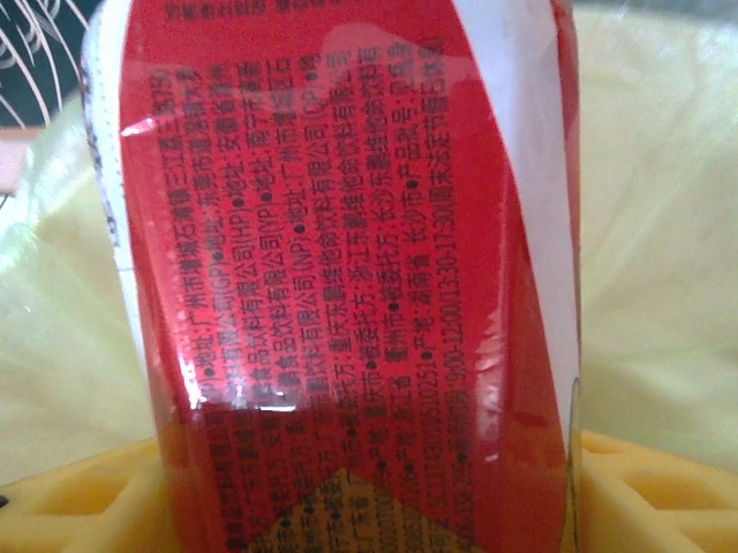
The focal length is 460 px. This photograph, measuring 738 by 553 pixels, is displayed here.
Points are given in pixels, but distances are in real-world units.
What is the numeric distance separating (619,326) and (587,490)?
0.526 feet

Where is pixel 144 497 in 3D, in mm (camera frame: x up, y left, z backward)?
(-30, 32, -64)

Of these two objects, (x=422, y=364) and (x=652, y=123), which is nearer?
(x=422, y=364)

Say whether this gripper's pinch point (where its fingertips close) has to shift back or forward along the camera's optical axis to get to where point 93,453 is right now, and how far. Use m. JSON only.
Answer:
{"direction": "forward", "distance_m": 0.060}

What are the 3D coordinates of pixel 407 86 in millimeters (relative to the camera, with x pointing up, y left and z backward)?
(22, -4, -52)

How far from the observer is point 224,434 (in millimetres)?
58

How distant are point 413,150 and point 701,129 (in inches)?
4.78

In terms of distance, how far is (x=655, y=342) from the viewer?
0.196m

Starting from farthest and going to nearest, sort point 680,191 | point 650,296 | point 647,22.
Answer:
point 650,296 → point 680,191 → point 647,22

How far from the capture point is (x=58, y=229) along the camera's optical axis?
130mm

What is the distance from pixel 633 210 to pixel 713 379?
0.246 ft

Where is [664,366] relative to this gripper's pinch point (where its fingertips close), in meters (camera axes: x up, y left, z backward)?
(-0.003, -0.127, -0.103)

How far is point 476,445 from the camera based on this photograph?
58 mm

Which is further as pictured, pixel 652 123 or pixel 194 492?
pixel 652 123

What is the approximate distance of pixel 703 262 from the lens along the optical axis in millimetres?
160

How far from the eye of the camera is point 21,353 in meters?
0.131

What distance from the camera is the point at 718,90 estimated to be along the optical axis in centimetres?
12.0

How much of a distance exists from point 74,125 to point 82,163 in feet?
0.035

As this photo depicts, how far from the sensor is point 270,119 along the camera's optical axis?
0.052 m

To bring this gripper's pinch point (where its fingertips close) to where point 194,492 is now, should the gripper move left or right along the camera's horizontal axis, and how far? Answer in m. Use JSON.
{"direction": "left", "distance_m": 0.026}

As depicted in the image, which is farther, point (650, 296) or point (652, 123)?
point (650, 296)

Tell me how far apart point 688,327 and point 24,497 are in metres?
0.210

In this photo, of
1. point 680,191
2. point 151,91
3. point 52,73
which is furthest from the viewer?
point 52,73

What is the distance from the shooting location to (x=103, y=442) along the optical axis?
6.13 inches

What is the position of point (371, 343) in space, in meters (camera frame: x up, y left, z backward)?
(-0.008, 0.000, -0.056)

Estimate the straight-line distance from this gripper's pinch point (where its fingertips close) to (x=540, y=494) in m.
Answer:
0.038

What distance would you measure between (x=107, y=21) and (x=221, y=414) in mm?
48
